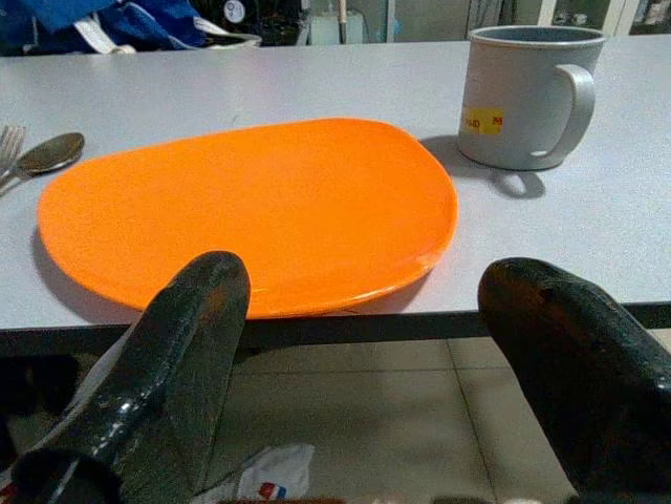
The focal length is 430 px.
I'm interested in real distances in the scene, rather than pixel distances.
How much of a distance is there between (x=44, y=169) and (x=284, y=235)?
0.680 ft

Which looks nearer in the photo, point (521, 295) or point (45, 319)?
point (521, 295)

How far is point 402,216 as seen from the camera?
0.223 m

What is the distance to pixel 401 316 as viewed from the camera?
0.593 ft

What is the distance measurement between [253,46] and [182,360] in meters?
0.878

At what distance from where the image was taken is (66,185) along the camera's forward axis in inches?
9.71

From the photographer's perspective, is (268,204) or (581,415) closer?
(581,415)

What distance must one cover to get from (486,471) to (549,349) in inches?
33.38

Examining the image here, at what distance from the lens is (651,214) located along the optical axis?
23.9cm

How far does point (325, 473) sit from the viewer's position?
31.02 inches

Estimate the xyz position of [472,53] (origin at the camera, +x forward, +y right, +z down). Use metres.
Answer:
(0.286, 0.092, -0.130)

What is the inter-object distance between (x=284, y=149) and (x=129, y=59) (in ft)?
1.802

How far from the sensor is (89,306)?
0.608 ft

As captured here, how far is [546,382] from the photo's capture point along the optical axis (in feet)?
0.253

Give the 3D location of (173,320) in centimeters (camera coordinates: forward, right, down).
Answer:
(6.6, -2.6, 1.2)

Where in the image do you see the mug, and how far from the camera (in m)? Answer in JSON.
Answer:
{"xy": [525, 95], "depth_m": 0.262}

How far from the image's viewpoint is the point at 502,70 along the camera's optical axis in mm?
264
